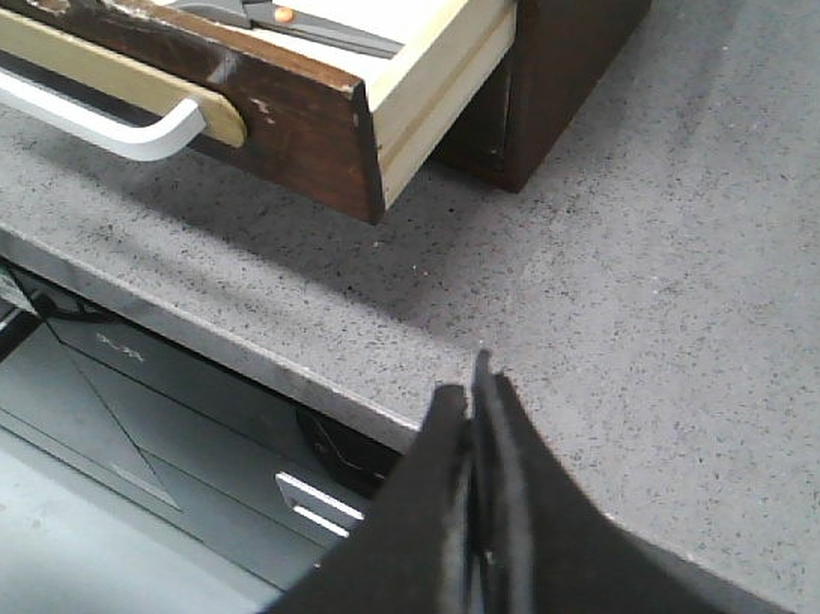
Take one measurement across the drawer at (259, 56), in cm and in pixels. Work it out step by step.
Actual span ≈ 23.5 cm
Endpoints: (15, 56), (504, 56)
Span in pixels = 504 - 15 = 489 px
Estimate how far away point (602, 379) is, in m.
0.399
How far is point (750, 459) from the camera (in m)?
0.373
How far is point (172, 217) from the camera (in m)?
0.465
